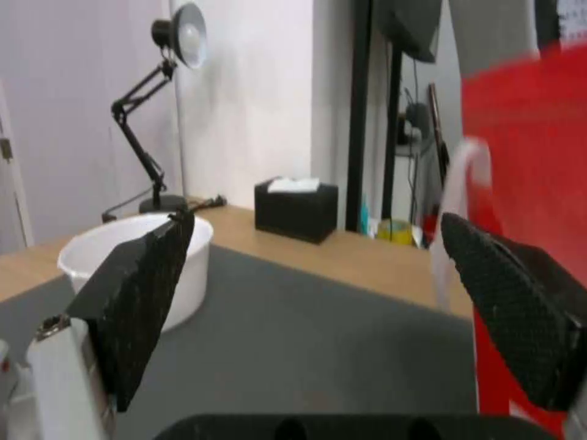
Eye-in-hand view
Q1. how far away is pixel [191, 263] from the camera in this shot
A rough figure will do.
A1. 0.47 meters from the camera.

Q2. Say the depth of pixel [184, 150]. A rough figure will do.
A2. Roughly 1.11 meters.

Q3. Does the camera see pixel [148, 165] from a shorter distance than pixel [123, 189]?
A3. Yes.

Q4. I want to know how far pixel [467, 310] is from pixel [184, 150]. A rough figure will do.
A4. That's roughly 0.99 meters.

